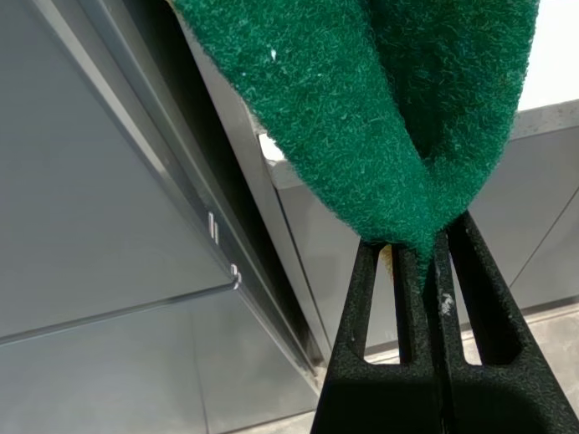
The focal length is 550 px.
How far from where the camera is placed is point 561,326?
3.519ft

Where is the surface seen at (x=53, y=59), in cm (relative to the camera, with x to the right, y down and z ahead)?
(-8.5, -5.8, 21.5)

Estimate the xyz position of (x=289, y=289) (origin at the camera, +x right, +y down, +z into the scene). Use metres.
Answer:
(0.002, 0.083, 0.629)

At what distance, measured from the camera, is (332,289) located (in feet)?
2.162

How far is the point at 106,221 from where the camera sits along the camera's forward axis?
32.1cm

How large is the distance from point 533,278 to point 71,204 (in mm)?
762

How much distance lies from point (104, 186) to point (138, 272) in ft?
0.355

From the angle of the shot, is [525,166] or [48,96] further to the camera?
[525,166]

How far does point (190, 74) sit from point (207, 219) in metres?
0.088

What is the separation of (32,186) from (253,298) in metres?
0.232

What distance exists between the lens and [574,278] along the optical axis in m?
0.903

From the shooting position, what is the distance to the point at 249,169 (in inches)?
16.06

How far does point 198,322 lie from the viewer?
0.494 meters

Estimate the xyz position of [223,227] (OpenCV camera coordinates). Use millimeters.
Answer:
(-43, 8, 389)

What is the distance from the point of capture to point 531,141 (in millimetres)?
452

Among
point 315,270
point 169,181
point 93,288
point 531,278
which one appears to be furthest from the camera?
point 531,278

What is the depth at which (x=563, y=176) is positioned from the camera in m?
0.528

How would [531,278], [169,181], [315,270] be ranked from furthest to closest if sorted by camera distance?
[531,278] → [315,270] → [169,181]

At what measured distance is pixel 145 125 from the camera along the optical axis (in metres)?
0.274

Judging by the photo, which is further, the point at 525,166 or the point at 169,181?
the point at 525,166

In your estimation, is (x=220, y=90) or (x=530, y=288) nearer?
(x=220, y=90)

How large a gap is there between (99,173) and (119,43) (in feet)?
0.226

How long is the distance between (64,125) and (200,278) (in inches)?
7.40
